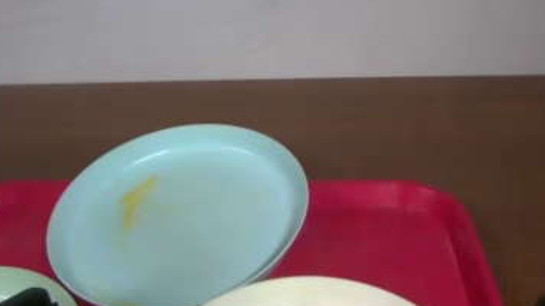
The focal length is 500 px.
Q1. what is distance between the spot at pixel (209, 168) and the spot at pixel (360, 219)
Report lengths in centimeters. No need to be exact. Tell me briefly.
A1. My estimate is 13 cm.

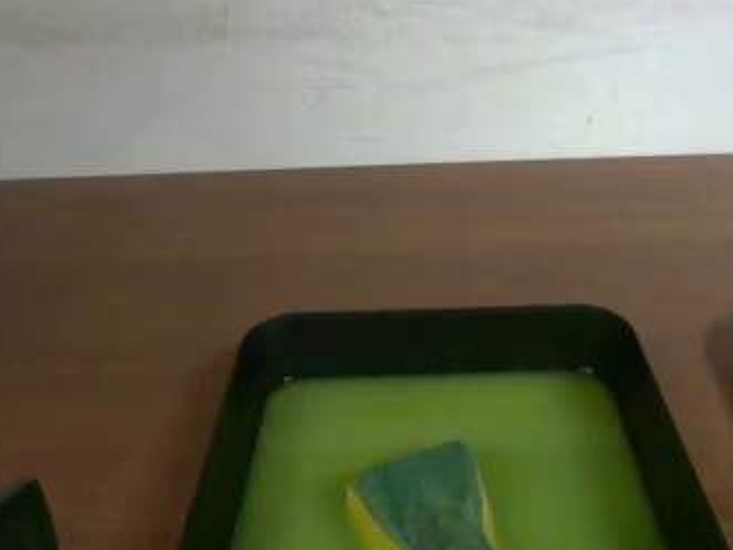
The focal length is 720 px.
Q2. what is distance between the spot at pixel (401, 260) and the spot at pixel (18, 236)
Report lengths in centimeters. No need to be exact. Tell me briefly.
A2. My estimate is 30 cm.

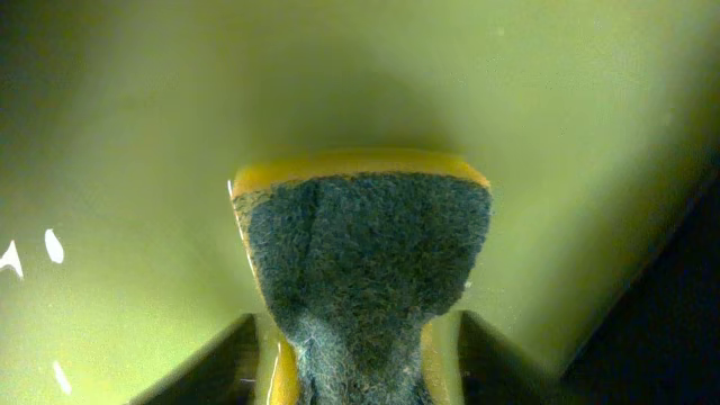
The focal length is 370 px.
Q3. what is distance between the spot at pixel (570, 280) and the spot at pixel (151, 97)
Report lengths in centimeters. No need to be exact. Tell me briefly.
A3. My estimate is 13 cm.

